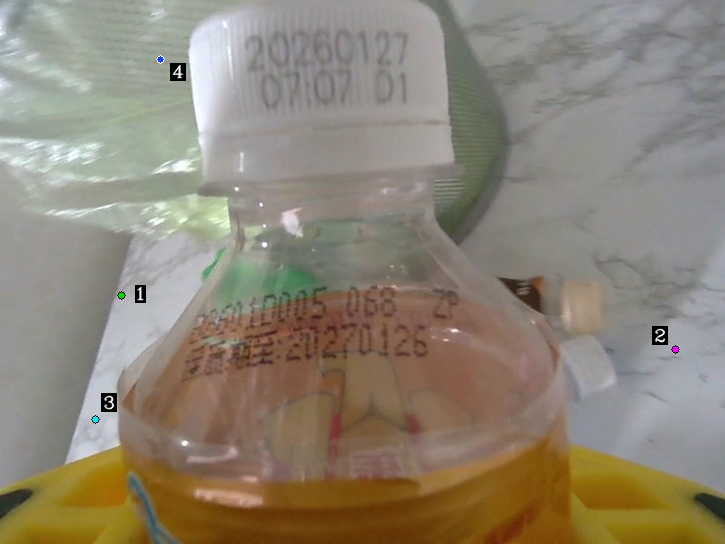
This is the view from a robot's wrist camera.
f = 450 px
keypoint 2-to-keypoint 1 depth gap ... 462 mm
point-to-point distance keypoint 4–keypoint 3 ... 594 mm
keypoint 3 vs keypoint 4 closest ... keypoint 4
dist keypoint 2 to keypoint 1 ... 714 mm
